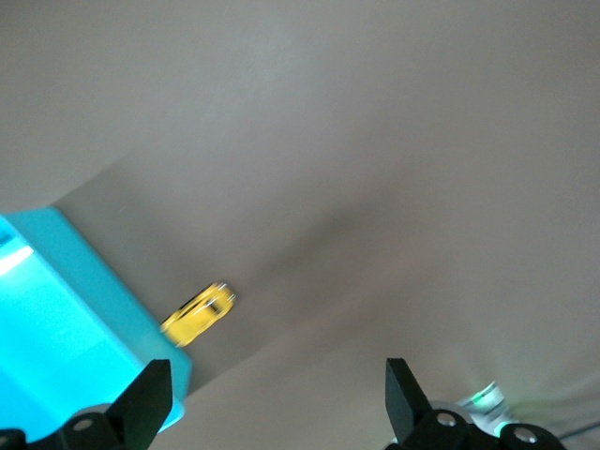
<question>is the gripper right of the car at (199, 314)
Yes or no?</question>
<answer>Yes</answer>
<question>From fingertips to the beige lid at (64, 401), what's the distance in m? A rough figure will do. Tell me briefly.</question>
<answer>I can't find the beige lid in this picture.</answer>
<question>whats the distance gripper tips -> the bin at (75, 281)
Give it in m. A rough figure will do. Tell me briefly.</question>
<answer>Measured from the fingertips, the bin at (75, 281) is 0.35 metres away.</answer>
